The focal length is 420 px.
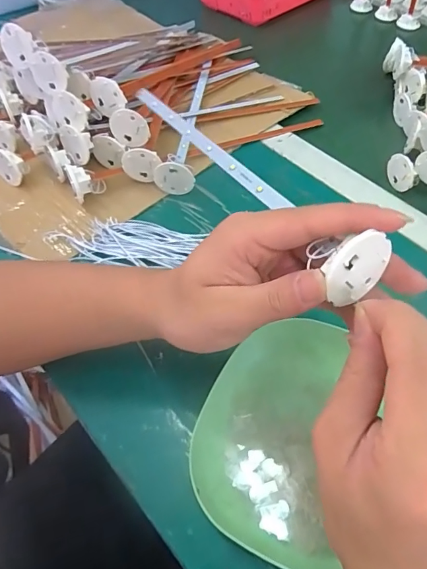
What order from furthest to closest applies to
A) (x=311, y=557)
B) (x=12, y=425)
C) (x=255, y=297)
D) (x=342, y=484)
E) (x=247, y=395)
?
(x=12, y=425) > (x=247, y=395) > (x=311, y=557) > (x=255, y=297) > (x=342, y=484)

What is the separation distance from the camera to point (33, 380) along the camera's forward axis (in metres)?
1.15

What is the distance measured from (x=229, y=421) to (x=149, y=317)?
0.10 meters

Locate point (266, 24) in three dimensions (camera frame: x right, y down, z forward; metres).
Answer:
(0.096, -0.450, 0.688)

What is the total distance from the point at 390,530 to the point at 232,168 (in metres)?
0.21

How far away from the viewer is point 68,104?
1.390 feet

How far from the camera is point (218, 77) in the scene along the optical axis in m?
0.55

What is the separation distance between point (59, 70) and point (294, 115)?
25.9 cm

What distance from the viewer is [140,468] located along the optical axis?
0.984 feet

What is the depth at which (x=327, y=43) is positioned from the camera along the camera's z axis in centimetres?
69.3

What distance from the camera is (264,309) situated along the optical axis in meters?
0.20

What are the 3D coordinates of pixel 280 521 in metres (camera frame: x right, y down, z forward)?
(0.043, 0.138, 0.256)

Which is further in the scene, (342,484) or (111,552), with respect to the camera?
(111,552)

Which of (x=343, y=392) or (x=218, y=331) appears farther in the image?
(x=218, y=331)

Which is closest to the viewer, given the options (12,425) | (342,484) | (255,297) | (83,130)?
(342,484)

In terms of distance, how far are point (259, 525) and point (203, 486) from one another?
1.55 inches

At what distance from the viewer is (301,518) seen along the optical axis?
0.26 metres

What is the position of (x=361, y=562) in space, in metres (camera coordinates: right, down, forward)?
(0.059, 0.107, 0.163)

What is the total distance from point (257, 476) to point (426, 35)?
0.75 m

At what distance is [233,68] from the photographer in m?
0.56

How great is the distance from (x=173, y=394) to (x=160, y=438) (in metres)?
0.03

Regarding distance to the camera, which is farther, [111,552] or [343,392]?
[111,552]

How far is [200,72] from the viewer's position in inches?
21.17
